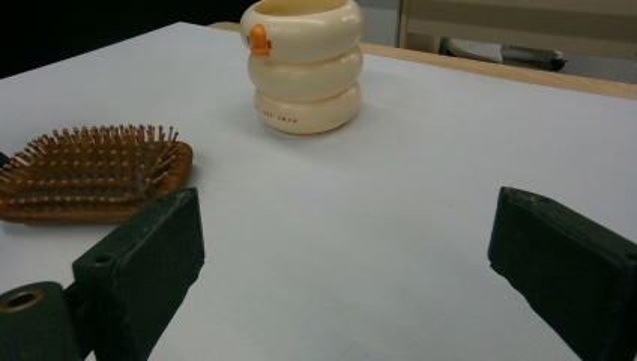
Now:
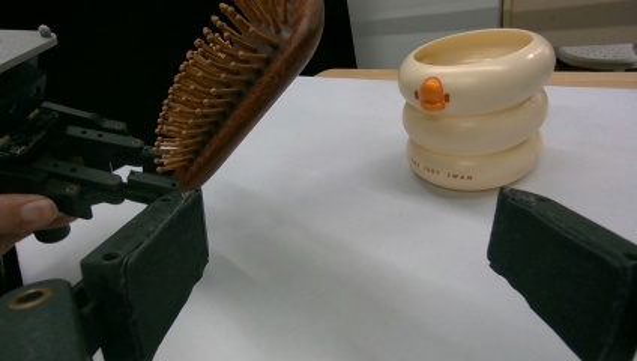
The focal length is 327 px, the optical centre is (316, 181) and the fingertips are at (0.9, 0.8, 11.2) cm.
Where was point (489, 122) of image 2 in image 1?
[311, 72]
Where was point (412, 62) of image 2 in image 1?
[250, 11]
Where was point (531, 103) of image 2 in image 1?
[347, 59]
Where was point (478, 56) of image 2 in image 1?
[305, 11]
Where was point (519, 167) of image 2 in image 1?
[335, 115]
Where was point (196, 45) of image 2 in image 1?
out of view
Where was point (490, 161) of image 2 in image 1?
[312, 108]
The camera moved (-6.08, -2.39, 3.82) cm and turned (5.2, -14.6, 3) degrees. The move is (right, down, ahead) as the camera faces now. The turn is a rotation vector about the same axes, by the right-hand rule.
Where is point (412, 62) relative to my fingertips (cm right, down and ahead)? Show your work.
Match in image 1: (250, 11)
Lens distortion: small
Without the rotation = (250, 11) rotated by (-5.2, 14.6, -3) degrees = (328, 52)
Disparity in x = 328 - 412 = -84 px
Pixels from centre = 328 - 316 = 12 px
Depth = (focal length · move right - pixels from centre · move ahead) / disparity = (327 · (-6.08) - 12 · 3.82) / (-84) = (-1988.16 - 45.84) / (-84) = -2034 / (-84) = 24.2 cm
Right of the camera = (x - centre x) · depth / focal length = (412 - 316) · 24.2 / 327 = 7.1 cm
Down from the camera = (y - centre y) · depth / focal length = (62 - 181) · 24.2 / 327 = -8.8 cm
Offset = (right, down, depth) - fingertips = (7.1, -8.8, 24.2) - (0.9, 0.8, 11.2) = (6.2, -9.6, 13.0) cm
Between the fingers? no
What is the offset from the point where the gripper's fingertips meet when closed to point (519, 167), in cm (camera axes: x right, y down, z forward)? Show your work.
Match in image 1: (335, 115)
Lens distortion: small
Without the rotation = (335, 115) rotated by (-5.2, 14.6, -3) degrees = (418, 140)
Disparity in x = 418 - 519 = -101 px
Pixels from centre = 418 - 316 = 102 px
Depth = (focal length · move right - pixels from centre · move ahead) / disparity = (327 · (-6.08) - 102 · 3.82) / (-101) = (-1988.16 - 389.64) / (-101) = -2377.8 / (-101) = 23.5 cm
Right of the camera = (x - centre x) · depth / focal length = (519 - 316) · 23.5 / 327 = 14.6 cm
Down from the camera = (y - centre y) · depth / focal length = (167 - 181) · 23.5 / 327 = -1.0 cm
Offset = (right, down, depth) - fingertips = (14.6, -1.0, 23.5) - (0.9, 0.8, 11.2) = (13.7, -1.8, 12.3) cm
Between the fingers? no
